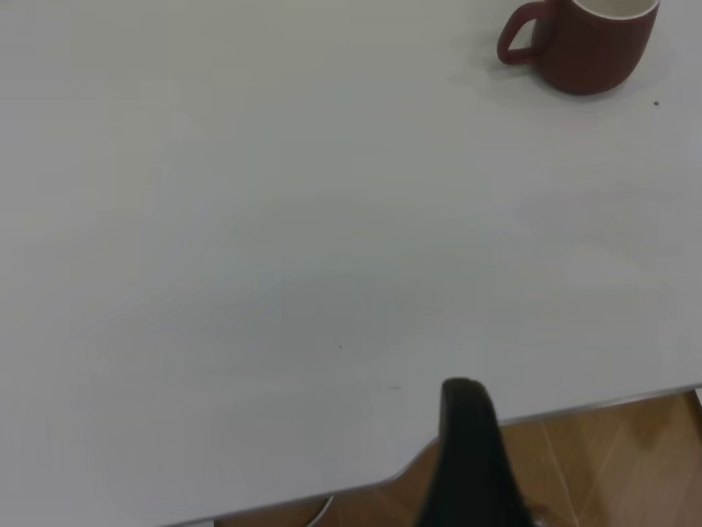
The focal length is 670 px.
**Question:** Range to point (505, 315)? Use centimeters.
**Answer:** 50.5 centimeters

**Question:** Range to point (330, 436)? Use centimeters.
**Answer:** 46.7 centimeters

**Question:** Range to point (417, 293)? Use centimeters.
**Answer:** 51.3 centimeters

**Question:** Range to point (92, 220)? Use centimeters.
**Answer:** 54.0 centimeters

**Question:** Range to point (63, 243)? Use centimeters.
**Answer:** 53.1 centimeters

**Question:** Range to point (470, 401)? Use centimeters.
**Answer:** 11.5 centimeters

